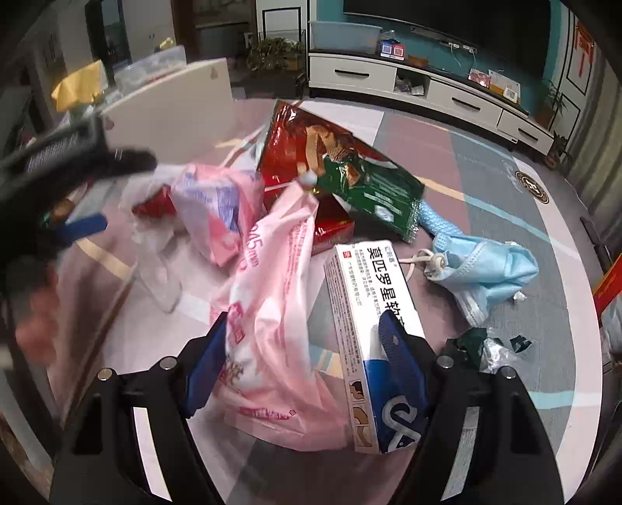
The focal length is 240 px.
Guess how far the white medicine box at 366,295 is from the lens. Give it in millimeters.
I'd estimate 138mm.

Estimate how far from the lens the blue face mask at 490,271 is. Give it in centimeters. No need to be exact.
Roughly 11cm.

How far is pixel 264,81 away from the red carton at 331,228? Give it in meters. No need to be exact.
It comes to 1.64m.

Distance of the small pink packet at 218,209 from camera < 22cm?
Yes

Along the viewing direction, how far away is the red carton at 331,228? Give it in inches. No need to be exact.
Somewhere near 7in.

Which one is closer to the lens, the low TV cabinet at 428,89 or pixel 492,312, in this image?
Pixel 492,312 is nearer the lens.

